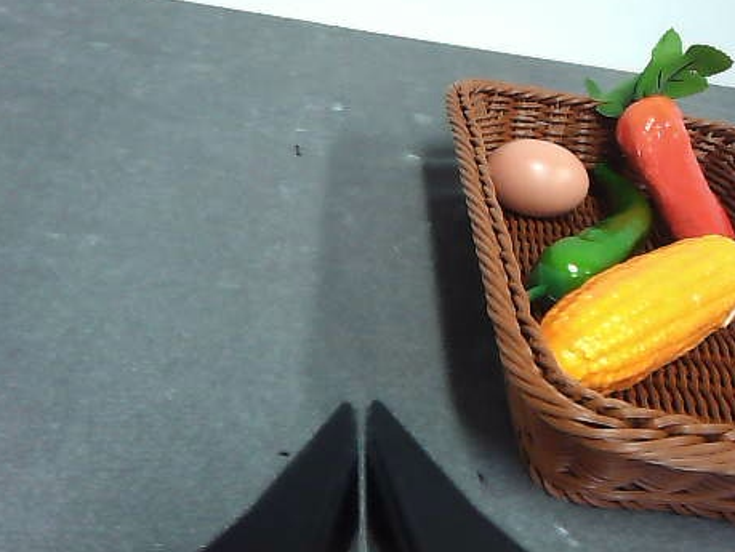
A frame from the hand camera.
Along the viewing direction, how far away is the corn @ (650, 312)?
0.294 meters

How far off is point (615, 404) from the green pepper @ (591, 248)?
0.142 meters

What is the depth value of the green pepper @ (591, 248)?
0.349 meters

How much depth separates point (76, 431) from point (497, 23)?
0.461 meters

